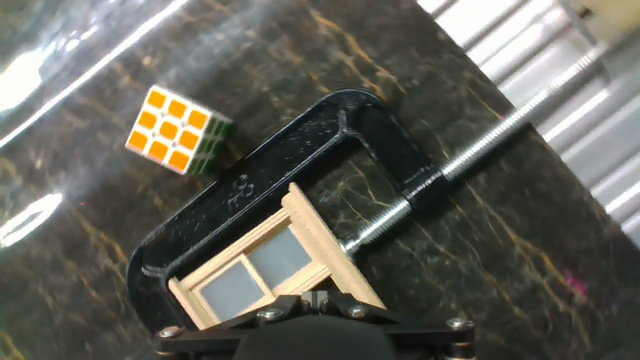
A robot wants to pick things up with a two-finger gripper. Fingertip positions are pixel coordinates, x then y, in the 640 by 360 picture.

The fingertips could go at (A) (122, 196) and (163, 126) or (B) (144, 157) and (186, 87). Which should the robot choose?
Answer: B

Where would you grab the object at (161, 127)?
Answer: [[156, 167], [209, 96]]

